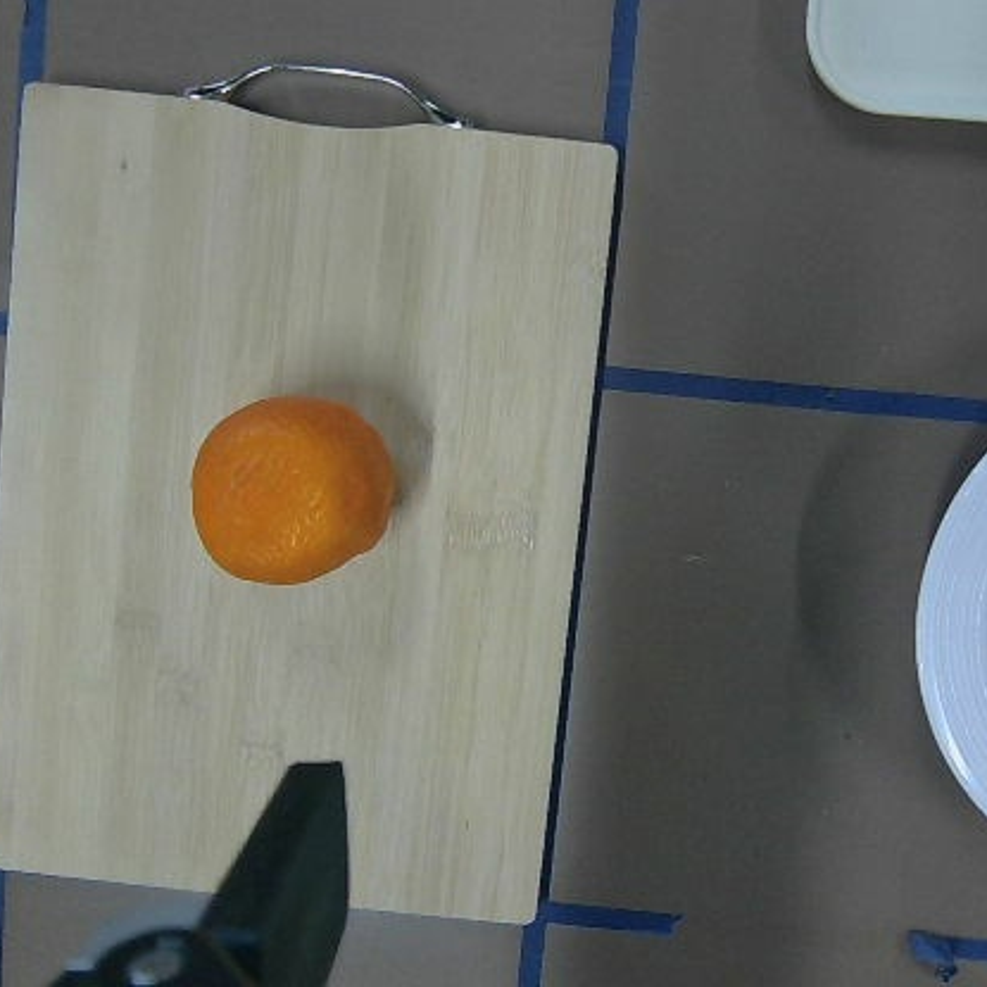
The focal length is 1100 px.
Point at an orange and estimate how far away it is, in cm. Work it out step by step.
Pixel: (291, 474)
Opposite edges: (193, 491), (393, 491)
Apparent span = 393 − 193 = 200 px
Actual span ≈ 7.4 cm
Depth = focal length × actual span ÷ apparent span = 1100 × 7.4 ÷ 200 = 40.7 cm
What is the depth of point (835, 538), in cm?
47.4
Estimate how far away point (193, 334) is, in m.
0.46
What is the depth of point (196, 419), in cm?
46.3
